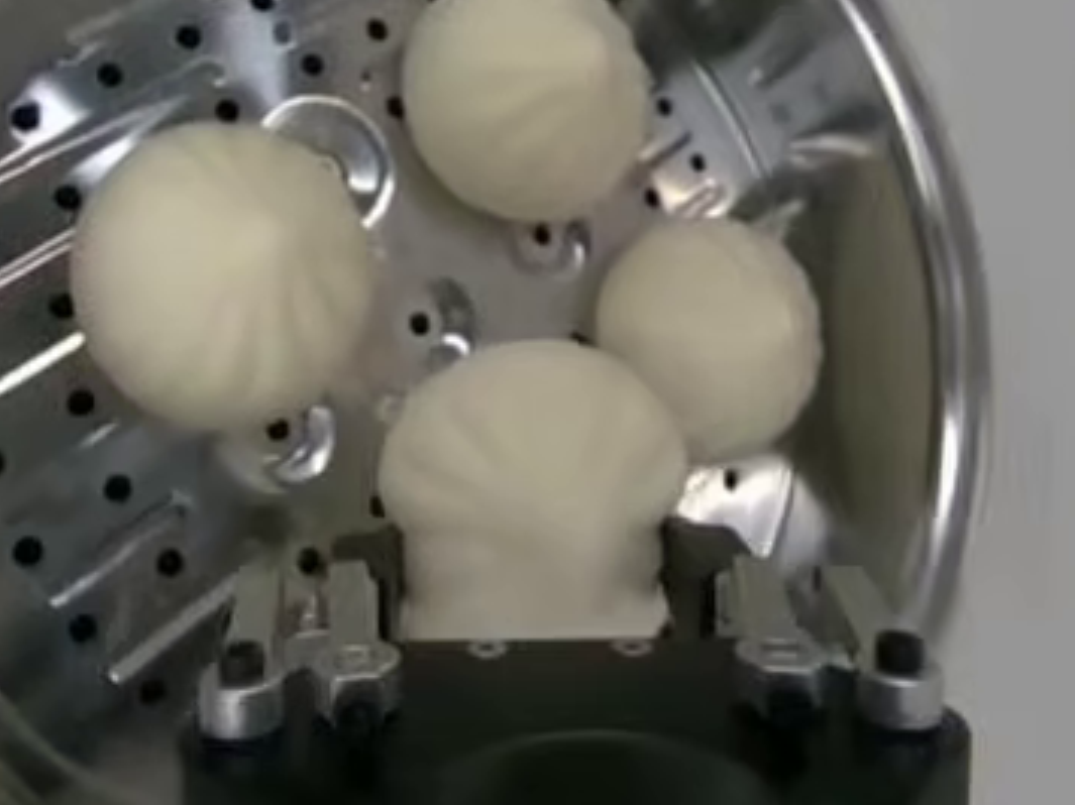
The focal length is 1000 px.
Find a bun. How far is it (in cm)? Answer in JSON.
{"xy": [534, 476], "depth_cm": 22.0}
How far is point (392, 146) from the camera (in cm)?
30.0
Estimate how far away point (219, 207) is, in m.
0.22
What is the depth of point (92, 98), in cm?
26.5
